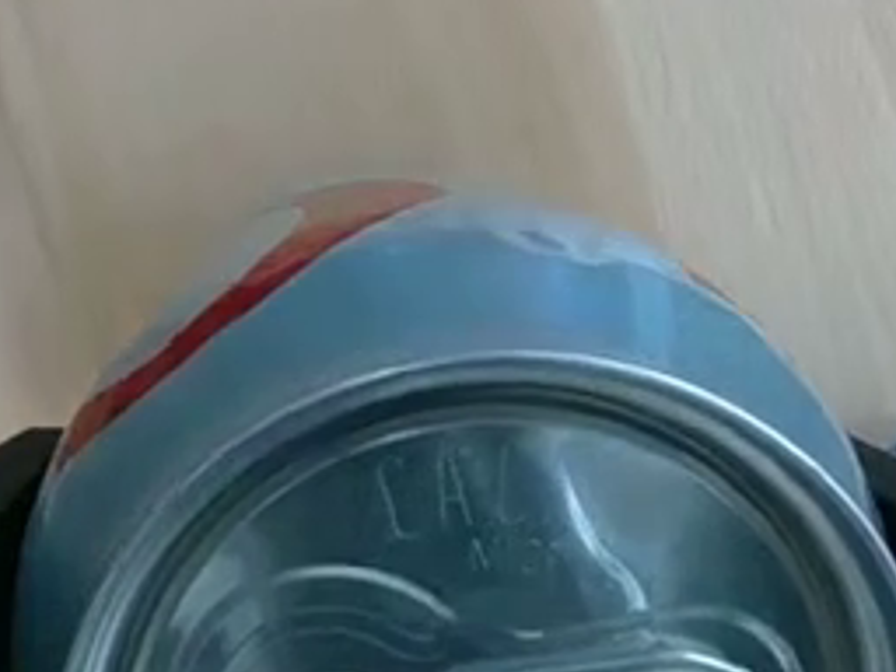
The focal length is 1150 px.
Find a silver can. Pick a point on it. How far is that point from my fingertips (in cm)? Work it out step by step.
Where the fingertips would meet: pixel (457, 498), depth ~ 10.9 cm
Silver can: pixel (474, 656), depth ~ 7.6 cm
Forward = object depth - fingertip depth = 7.6 - 10.9 = -3.3 cm
Right of the fingertips ~ -0.2 cm
Down from the fingertips ~ 0.5 cm
Distance = sqrt(forward**2 + right**2 + down**2) = sqrt((-3.3)**2 + (-0.2)**2 + 0.5**2) = 3.3 cm
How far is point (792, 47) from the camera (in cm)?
21.5
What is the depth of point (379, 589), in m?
0.076
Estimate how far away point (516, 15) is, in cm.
20.7
